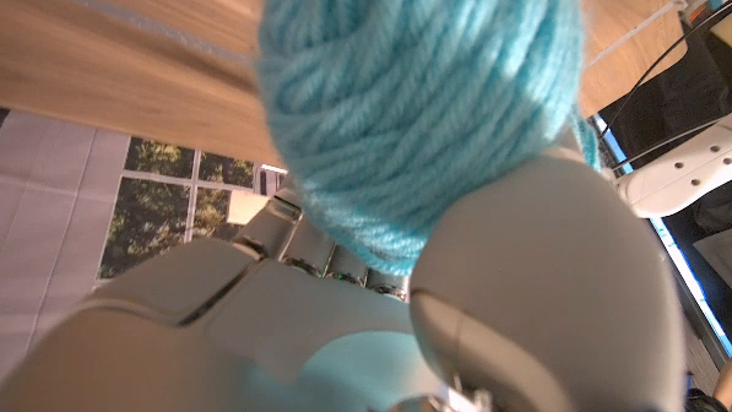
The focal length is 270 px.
Q1. What is the distance between the camera and the spot at pixel (85, 191)?
A1. 0.503 m

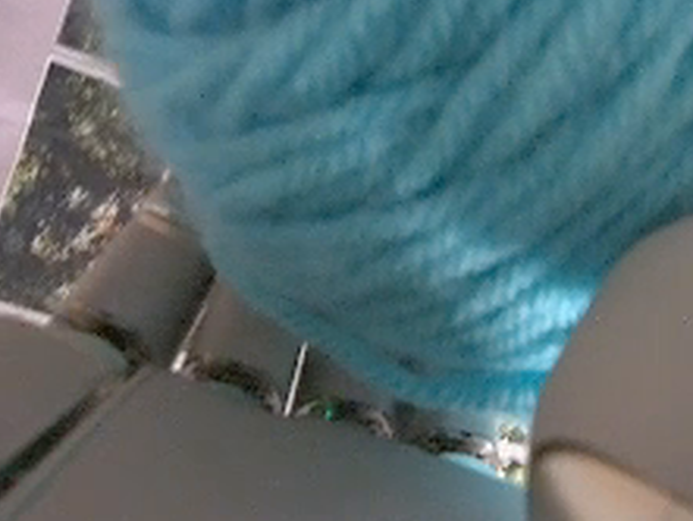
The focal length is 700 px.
Q2. What is the distance between the camera and the spot at pixel (42, 45)?
A2. 0.610 m

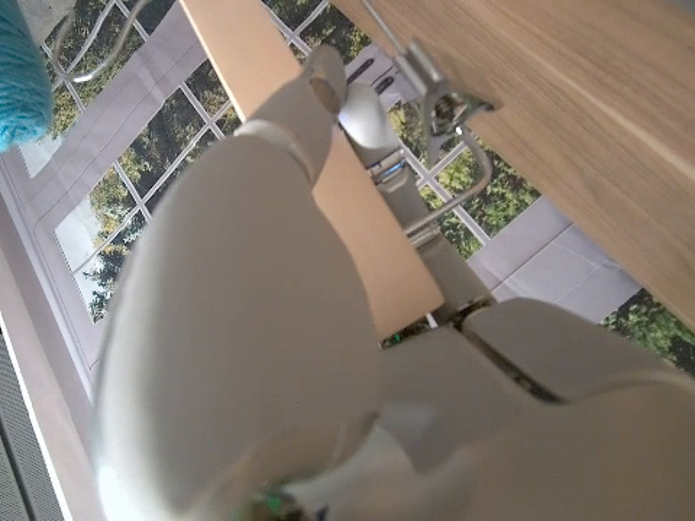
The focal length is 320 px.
Q3. What is the distance between the camera and the spot at pixel (107, 136)?
A3. 0.610 m

